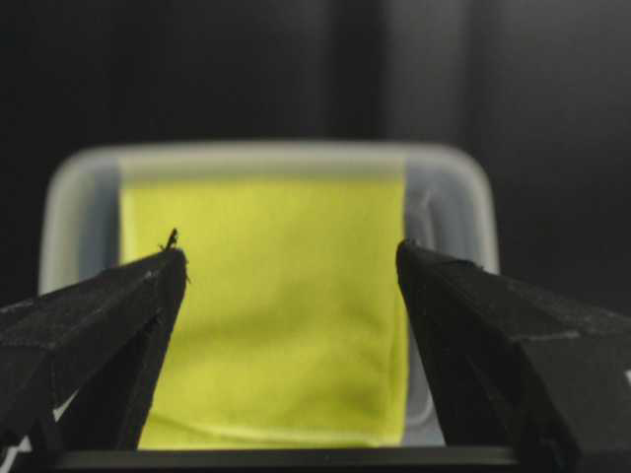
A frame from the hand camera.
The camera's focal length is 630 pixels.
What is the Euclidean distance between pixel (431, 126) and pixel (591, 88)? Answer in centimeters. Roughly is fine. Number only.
10
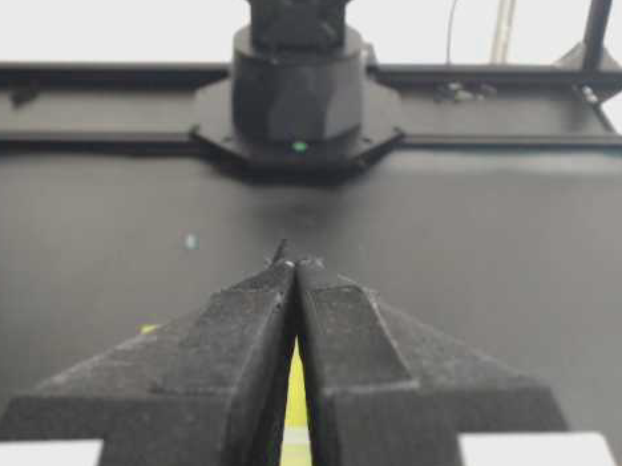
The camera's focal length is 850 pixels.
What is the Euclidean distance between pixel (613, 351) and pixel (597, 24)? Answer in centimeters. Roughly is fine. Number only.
50
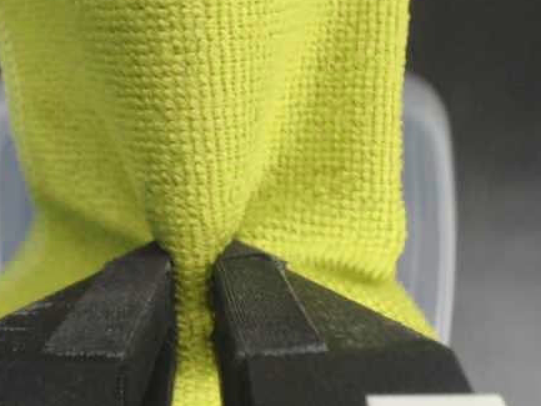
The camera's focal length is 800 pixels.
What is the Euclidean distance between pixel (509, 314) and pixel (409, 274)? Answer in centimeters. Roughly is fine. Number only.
6
